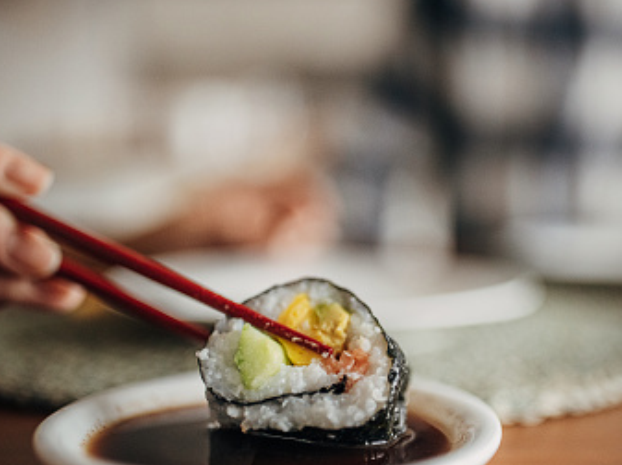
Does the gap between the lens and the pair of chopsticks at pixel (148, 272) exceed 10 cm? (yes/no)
Yes
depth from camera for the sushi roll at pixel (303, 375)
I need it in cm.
Approximately 23.2 cm
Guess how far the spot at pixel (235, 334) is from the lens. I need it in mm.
Approximately 237 mm
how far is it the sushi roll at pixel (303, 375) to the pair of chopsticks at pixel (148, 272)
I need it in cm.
Approximately 4.6 cm
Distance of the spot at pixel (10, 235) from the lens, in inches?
Approximately 10.7 in
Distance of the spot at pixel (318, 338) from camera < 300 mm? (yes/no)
Yes
